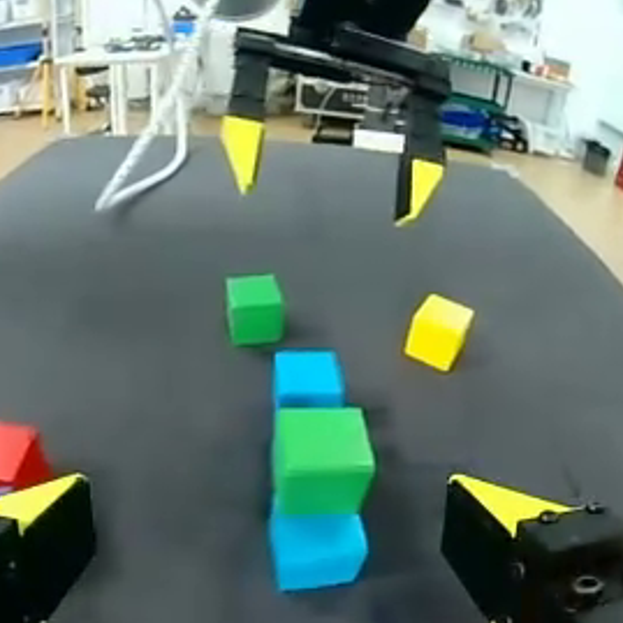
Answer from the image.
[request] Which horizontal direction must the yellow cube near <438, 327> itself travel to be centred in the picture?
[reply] left
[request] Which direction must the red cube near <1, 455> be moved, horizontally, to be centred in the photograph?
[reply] right
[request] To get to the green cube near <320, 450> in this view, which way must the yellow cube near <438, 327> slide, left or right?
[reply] left
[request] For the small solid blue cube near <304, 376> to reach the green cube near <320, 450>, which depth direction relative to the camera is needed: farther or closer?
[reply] closer
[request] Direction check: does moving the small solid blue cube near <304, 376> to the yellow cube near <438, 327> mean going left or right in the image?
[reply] right
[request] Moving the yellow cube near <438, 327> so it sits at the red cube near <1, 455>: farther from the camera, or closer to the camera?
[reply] closer
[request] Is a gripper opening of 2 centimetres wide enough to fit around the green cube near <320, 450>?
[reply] no
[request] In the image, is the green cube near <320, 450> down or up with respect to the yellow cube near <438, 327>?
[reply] down
